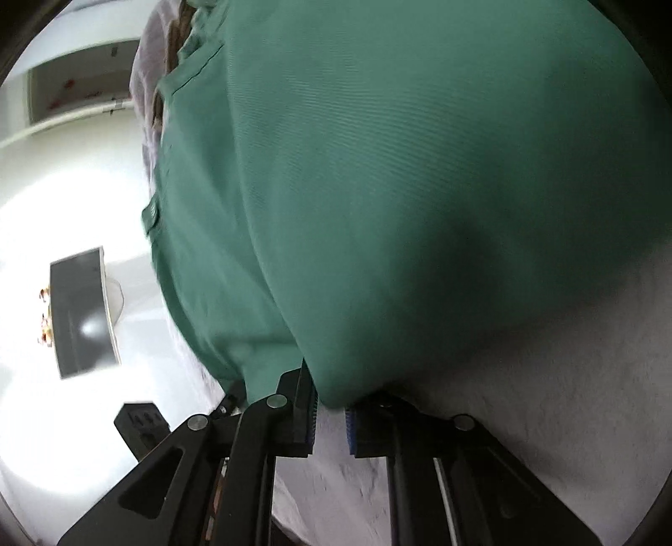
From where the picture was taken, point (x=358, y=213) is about 6.9 cm away.
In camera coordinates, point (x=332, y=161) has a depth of 6.9 cm.
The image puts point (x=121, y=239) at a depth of 112.2 cm.
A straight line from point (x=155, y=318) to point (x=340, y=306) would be 143.5 cm long.
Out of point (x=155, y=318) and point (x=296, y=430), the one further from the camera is point (x=155, y=318).
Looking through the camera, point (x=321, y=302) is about 9.1 cm away.
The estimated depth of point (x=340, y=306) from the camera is 8.5 cm.
